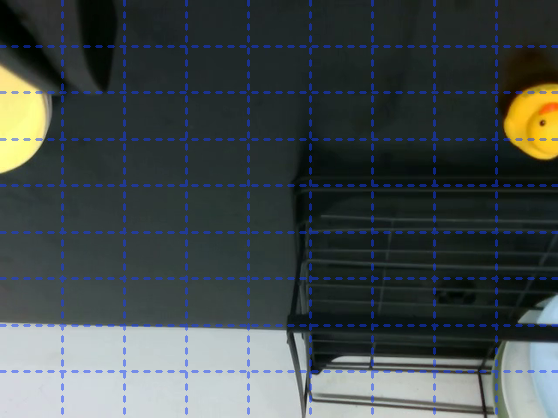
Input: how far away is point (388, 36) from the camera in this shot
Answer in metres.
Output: 0.327 metres
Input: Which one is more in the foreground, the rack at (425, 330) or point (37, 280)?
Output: the rack at (425, 330)
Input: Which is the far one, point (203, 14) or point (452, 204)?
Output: point (452, 204)
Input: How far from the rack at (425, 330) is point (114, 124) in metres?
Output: 0.271 metres
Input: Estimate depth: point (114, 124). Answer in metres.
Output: 0.410 metres
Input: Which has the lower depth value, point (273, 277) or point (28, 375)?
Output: point (273, 277)
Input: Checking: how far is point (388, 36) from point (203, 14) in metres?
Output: 0.115 metres
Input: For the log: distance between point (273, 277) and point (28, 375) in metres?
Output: 0.393 metres
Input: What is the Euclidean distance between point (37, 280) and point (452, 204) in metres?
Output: 0.466 metres
